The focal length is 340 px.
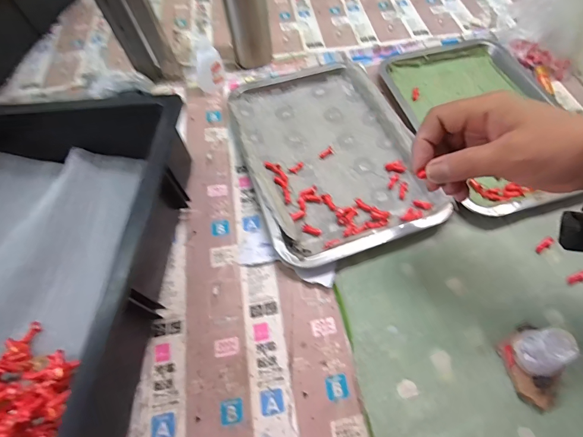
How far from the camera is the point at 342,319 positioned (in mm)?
334

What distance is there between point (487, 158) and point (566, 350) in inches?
6.75

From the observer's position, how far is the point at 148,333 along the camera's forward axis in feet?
1.117

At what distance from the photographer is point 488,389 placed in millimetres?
288

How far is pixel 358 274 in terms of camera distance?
0.356 m

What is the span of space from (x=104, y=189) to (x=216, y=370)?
262 mm

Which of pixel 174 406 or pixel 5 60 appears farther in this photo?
pixel 5 60

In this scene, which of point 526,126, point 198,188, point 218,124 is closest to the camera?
point 526,126

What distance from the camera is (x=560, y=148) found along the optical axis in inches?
8.24

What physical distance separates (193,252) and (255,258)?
72mm

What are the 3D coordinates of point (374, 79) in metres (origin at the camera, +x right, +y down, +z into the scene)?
(0.128, -0.212, 0.503)

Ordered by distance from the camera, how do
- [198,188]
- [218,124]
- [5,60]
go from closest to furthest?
1. [198,188]
2. [218,124]
3. [5,60]

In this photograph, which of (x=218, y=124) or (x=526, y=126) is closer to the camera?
(x=526, y=126)

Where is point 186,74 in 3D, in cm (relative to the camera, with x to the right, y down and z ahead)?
(-16.4, -22.8, 54.7)

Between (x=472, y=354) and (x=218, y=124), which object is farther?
(x=218, y=124)

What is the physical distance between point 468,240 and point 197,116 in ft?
1.318

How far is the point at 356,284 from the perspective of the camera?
0.350 m

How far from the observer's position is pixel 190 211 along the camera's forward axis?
0.414 metres

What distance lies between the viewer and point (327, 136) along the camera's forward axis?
463mm

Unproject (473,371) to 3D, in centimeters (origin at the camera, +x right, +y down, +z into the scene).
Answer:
(16.9, 14.1, 29.6)

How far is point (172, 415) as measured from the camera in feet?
1.006

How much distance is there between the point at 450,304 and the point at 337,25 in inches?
20.44

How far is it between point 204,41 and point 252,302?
0.366 meters
